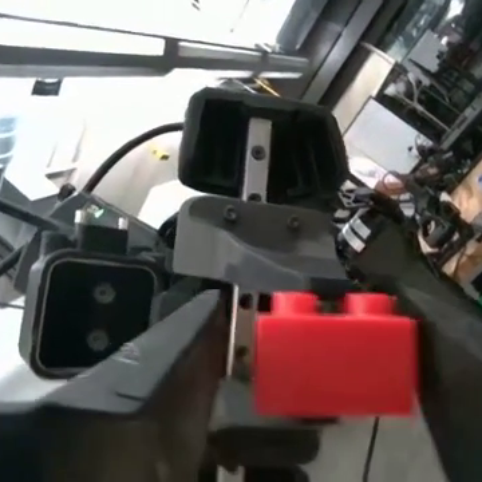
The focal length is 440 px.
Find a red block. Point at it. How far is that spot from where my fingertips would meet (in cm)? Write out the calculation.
Where the fingertips would meet: at (320, 312), depth ≈ 10.9 cm
Red block: at (336, 360), depth ≈ 8.9 cm
Forward = object depth − fingertip depth = 8.9 − 10.9 = -2.0 cm
Right of the fingertips ≈ 0.1 cm
Down from the fingertips ≈ 0.6 cm
Distance = √(forward² + right² + down²) = √((-2.0)² + 0.1² + 0.6²) = 2.1 cm
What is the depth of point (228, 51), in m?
2.609
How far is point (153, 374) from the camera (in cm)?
6.4
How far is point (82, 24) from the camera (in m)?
1.615
